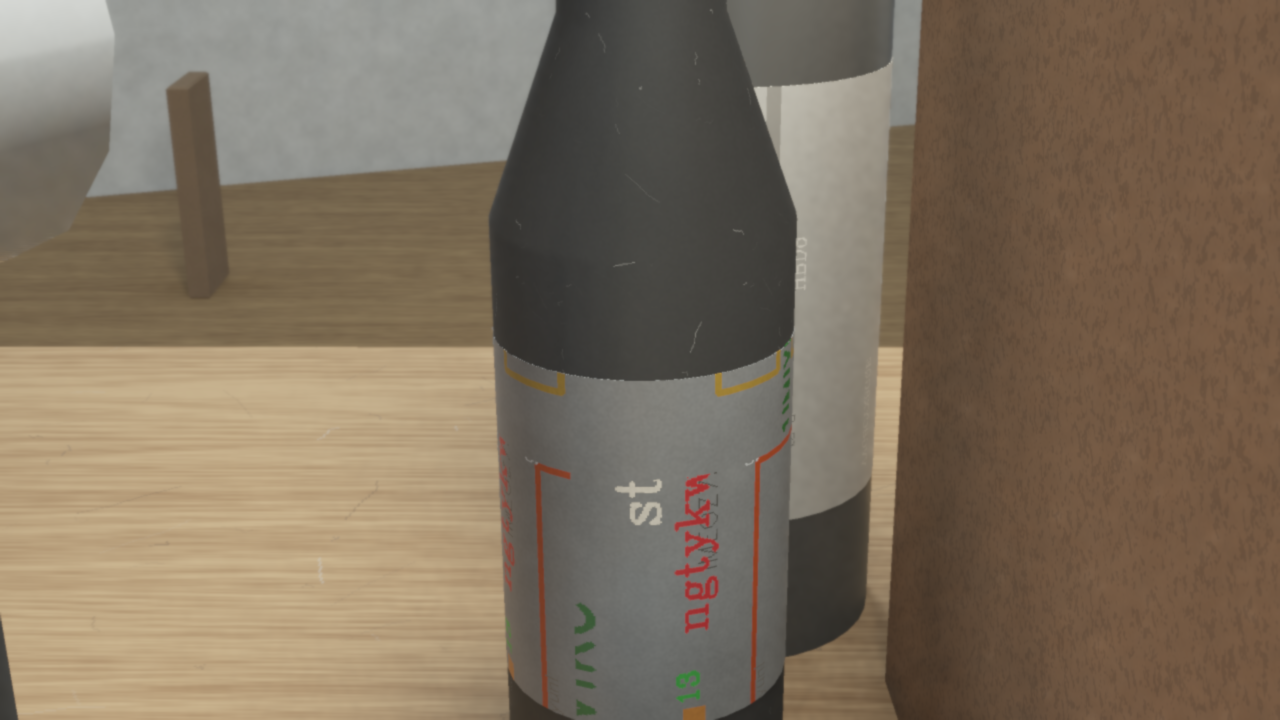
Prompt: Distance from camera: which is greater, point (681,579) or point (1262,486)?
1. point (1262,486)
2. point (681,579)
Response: 2.

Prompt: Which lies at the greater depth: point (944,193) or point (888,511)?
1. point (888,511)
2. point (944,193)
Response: 1.

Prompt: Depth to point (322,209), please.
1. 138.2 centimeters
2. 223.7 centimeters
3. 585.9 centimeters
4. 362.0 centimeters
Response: 4.

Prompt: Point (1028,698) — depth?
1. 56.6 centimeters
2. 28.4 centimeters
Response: 2.

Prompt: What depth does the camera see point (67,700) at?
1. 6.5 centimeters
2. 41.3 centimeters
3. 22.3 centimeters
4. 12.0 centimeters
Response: 2.

